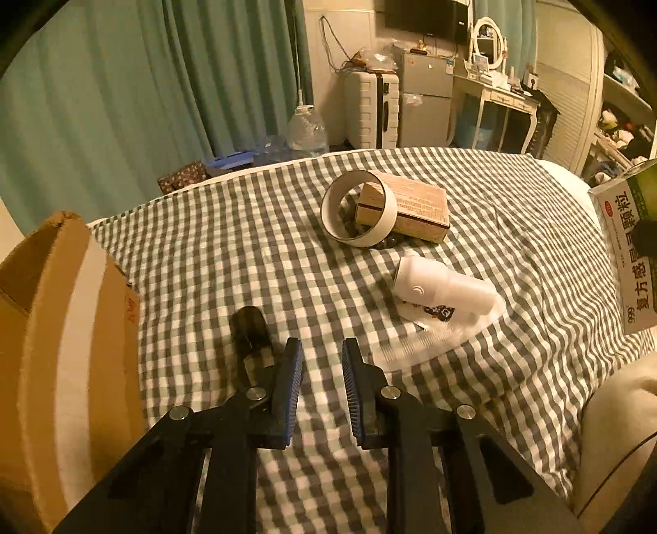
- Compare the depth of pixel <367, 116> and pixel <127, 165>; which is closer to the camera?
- pixel <127, 165>
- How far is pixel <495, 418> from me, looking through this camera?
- 146 mm
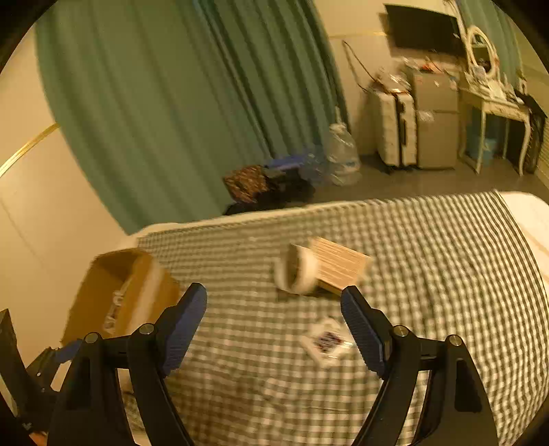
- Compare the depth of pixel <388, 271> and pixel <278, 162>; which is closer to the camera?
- pixel <388, 271>
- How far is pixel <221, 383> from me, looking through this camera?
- 263 mm
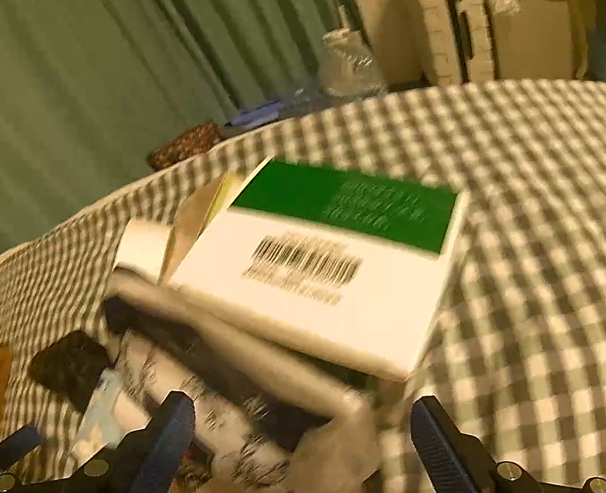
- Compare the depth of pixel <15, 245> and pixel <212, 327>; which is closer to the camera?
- pixel <212, 327>
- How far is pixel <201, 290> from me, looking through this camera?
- 114 mm
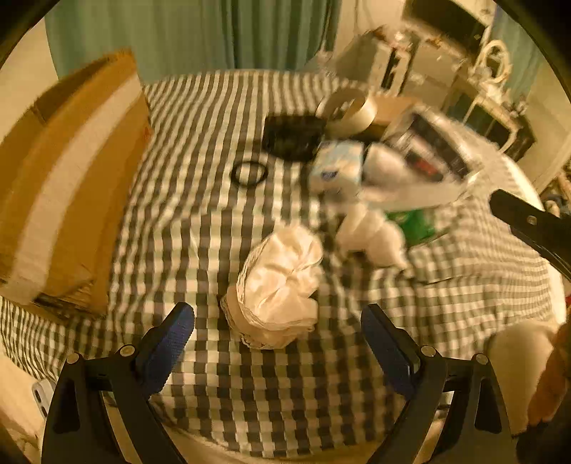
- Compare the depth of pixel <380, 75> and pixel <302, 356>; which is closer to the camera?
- pixel <302, 356>
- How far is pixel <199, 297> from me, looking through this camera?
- 170 mm
